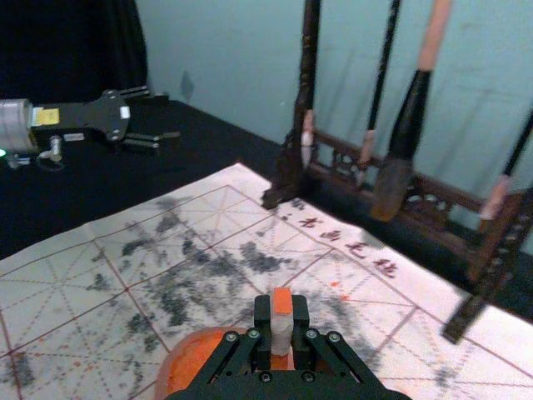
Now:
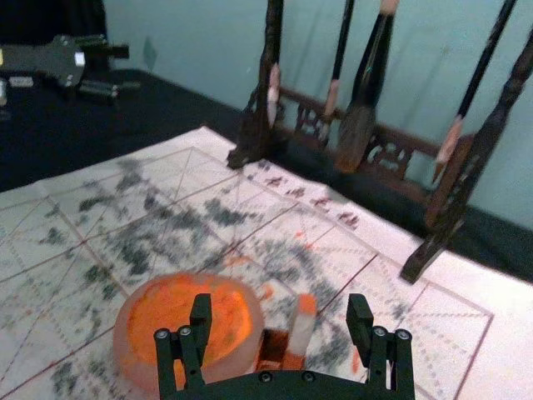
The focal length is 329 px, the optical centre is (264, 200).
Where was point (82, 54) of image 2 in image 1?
[127, 108]
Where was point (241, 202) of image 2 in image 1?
[276, 246]
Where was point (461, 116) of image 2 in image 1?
[507, 176]
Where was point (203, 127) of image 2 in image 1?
[238, 164]
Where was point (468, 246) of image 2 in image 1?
[517, 300]
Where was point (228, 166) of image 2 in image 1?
[263, 206]
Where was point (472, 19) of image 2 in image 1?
[516, 62]
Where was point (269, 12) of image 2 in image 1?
[303, 60]
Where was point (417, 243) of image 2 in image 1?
[460, 297]
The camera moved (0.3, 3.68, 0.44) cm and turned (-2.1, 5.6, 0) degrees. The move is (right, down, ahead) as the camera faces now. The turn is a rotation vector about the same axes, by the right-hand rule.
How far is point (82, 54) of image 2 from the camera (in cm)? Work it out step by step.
Same point in image 1: (127, 108)
Lens distortion: small
Without the rotation = (127, 108) rotated by (2.1, -5.6, 0) degrees = (86, 90)
Shift in y = 90 - 54 = 36 px
Pixels from centre = 90 - 200 = -110 px
Depth = (focal length * move down - pixels from centre * move ahead) / shift = (329 * 3.68 - (-110) * 0.44) / 36 = (1210.72 - (-48.4)) / 36 = 1259.12 / 36 = 35.0 cm
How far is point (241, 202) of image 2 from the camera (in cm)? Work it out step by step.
Same point in image 1: (276, 246)
Lens distortion: small
Without the rotation = (276, 246) rotated by (2.1, -5.6, 0) degrees = (244, 234)
Shift in y = 234 - 202 = 32 px
Pixels from centre = 234 - 200 = 34 px
Depth = (focal length * move down - pixels from centre * move ahead) / shift = (329 * 3.68 - 34 * 0.44) / 32 = (1210.72 - 14.96) / 32 = 1195.76 / 32 = 37.4 cm
